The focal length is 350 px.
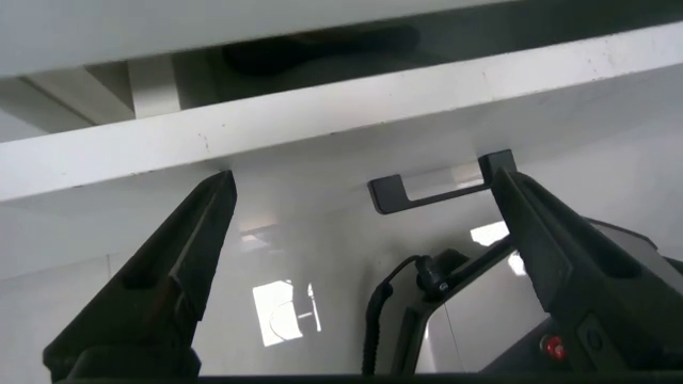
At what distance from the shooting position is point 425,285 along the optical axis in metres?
0.449

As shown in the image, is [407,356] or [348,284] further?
[348,284]

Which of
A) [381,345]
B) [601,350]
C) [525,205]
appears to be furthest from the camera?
[381,345]

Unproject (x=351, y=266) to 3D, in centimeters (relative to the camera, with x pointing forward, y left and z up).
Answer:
(63.9, -2.3, -12.9)

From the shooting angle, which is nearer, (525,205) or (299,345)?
(525,205)

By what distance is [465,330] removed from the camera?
410 millimetres

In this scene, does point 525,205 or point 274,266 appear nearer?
point 525,205

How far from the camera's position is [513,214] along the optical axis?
114 millimetres

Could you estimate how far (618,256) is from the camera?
0.084 m

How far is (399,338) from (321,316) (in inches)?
8.57

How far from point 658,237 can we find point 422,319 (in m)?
0.651

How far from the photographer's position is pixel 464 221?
657mm

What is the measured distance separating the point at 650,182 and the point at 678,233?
0.118m

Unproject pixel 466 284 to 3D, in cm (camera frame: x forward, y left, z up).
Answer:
(42.2, -15.5, -10.7)

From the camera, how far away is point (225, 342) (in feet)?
1.973

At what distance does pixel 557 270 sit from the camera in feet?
0.296

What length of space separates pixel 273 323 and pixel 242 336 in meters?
0.057

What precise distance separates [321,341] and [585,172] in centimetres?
61.3

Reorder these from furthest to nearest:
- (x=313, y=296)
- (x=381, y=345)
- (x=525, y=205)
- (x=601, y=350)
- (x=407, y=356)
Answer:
(x=313, y=296) → (x=381, y=345) → (x=407, y=356) → (x=525, y=205) → (x=601, y=350)

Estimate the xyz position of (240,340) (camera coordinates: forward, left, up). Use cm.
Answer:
(60.6, 17.2, -25.3)

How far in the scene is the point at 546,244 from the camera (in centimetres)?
9.5

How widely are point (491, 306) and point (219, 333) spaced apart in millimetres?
444

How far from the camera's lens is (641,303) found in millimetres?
71
